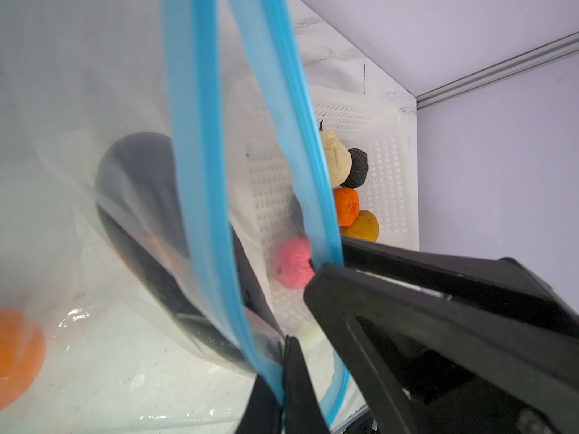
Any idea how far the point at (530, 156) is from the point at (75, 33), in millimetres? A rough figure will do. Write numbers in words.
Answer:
Eight hundred sixty millimetres.
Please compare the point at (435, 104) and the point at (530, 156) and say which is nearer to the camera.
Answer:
The point at (530, 156).
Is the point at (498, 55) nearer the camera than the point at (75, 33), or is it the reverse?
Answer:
The point at (75, 33).
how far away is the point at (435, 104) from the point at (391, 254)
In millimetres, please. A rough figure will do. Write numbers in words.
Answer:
Eight hundred forty-one millimetres.
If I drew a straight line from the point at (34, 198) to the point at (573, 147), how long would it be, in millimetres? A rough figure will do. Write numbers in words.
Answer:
Nine hundred twelve millimetres.
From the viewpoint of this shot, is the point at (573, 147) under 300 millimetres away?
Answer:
No.
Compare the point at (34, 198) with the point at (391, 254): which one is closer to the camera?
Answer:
The point at (391, 254).
